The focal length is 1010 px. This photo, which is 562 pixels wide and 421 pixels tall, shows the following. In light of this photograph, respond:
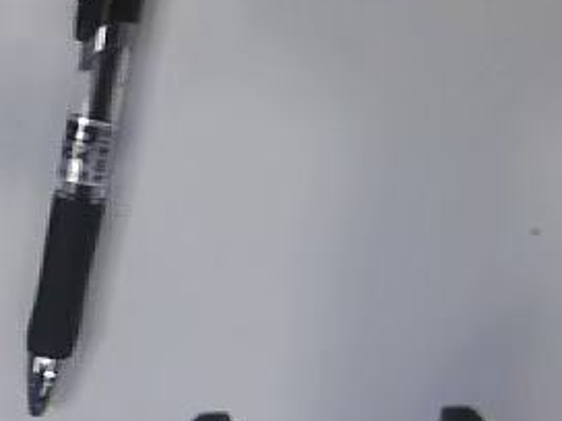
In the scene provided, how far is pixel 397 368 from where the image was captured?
0.24 meters

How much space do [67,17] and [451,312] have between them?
0.12m

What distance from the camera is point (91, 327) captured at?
25.2 cm

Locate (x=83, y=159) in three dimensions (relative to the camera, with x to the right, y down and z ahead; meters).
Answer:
(-0.045, -0.012, 0.237)

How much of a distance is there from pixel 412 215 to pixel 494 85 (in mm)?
36

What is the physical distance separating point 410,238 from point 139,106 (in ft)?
0.24

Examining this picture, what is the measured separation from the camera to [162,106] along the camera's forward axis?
0.802ft

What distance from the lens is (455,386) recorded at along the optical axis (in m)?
0.24

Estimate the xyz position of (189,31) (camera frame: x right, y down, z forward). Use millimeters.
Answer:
(-22, -42, 242)

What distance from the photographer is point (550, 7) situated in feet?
0.76

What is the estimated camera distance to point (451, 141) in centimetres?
23.8

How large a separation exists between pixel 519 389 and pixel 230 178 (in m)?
0.09

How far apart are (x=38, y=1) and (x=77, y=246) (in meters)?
0.06

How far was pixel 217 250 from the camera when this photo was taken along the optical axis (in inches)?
9.72

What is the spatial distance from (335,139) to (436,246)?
0.116ft

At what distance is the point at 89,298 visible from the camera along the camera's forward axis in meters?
0.25

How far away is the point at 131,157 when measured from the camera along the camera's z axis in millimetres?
247

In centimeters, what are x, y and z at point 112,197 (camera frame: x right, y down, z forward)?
(-4.1, -0.3, 24.8)
